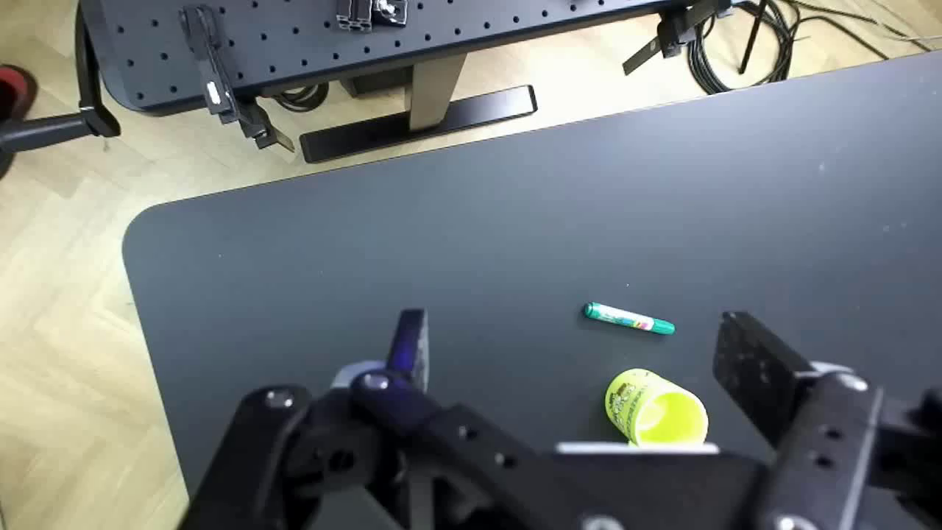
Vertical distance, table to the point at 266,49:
9.7 cm.
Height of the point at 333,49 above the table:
9.7 cm.
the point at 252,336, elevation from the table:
0.0 cm.
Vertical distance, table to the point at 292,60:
9.7 cm.
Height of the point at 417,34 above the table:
10.1 cm.
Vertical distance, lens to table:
65.4 cm.
